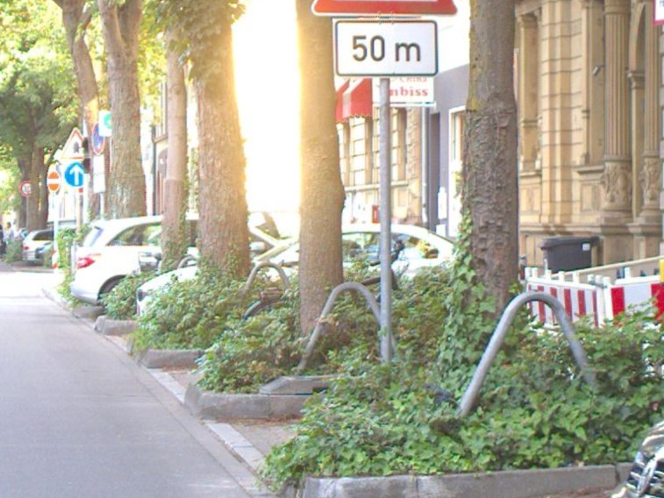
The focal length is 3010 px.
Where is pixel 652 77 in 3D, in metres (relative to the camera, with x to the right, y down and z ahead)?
(3.99, -2.13, 37.92)

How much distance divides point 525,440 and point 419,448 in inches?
21.5

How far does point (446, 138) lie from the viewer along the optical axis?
2166 inches

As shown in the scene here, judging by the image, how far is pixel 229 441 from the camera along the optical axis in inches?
810

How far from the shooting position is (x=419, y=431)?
15.8 metres

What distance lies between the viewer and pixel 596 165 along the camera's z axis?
42.1 metres

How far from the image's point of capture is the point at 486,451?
1534 cm

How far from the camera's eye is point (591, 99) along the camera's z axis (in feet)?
138

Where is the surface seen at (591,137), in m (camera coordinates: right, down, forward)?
(3.60, -1.54, 42.07)

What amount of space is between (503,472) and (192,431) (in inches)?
254

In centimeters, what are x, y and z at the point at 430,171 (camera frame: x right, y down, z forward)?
(189, -148, 5791)

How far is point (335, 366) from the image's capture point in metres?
23.2

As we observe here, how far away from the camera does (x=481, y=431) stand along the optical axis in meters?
15.5

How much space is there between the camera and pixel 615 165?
40.6 m
